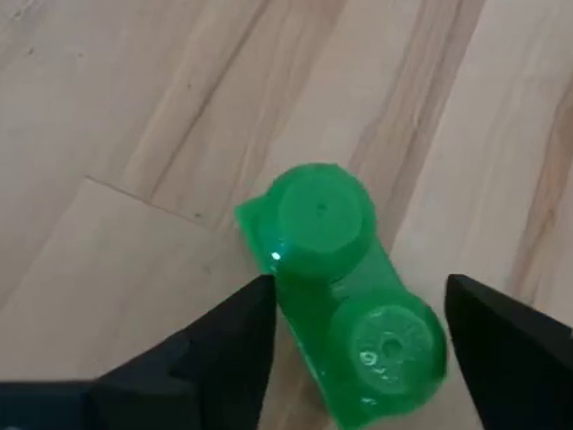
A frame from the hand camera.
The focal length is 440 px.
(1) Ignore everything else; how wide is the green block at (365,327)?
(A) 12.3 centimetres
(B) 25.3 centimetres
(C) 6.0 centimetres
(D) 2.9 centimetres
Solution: D
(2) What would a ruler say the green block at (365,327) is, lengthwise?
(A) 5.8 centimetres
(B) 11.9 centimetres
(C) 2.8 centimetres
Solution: A
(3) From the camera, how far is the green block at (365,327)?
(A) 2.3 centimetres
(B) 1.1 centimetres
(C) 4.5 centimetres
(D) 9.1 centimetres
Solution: D
